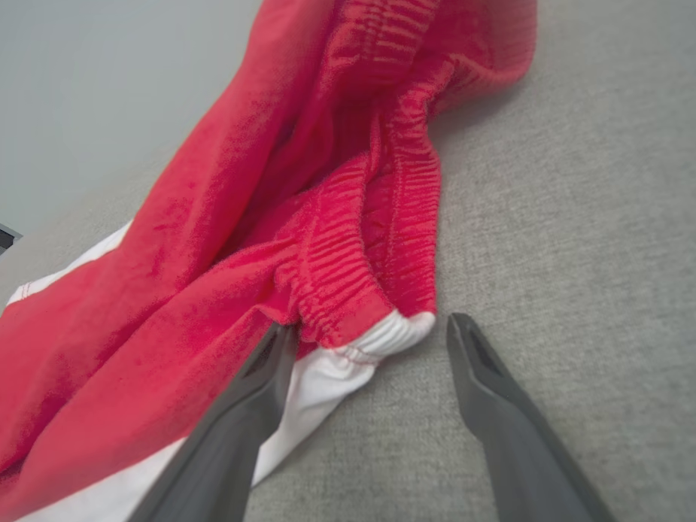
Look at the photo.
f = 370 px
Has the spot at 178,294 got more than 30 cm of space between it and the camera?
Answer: No.
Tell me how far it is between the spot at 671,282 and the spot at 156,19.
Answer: 63.9 cm.
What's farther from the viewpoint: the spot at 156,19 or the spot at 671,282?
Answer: The spot at 156,19.
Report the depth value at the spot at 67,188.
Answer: 76.1 cm.
